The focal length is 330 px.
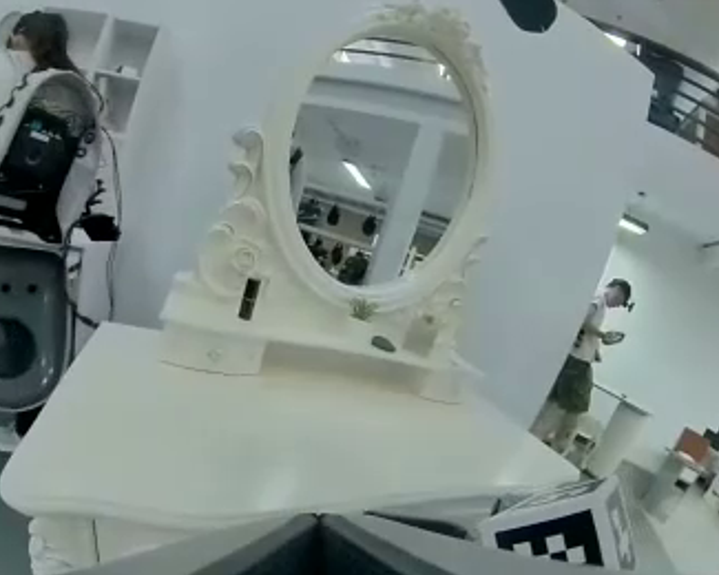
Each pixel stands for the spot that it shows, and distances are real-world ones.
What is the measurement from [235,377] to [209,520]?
308 millimetres

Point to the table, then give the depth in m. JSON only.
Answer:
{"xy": [266, 436], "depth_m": 0.404}

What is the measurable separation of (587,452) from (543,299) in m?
2.55

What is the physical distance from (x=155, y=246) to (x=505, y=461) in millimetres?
1769

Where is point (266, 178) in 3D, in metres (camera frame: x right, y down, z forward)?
(-0.163, -0.201, 0.587)

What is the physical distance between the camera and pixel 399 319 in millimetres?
769

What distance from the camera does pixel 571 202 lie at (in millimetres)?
1006

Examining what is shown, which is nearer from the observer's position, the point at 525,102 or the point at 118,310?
the point at 525,102

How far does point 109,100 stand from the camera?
1.39 metres

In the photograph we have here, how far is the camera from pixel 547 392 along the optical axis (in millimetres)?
1044

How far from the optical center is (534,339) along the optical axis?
3.371ft

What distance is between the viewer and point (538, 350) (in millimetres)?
1031

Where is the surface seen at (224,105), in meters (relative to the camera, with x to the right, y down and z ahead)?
(-0.613, -0.888, 1.453)

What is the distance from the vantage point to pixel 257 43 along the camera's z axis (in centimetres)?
141.3

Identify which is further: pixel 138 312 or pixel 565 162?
pixel 138 312

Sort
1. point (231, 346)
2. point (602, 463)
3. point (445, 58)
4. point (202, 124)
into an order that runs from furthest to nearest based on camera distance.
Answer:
point (602, 463) → point (202, 124) → point (445, 58) → point (231, 346)

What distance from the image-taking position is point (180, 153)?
1.50 meters

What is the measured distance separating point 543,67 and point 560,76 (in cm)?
6.6
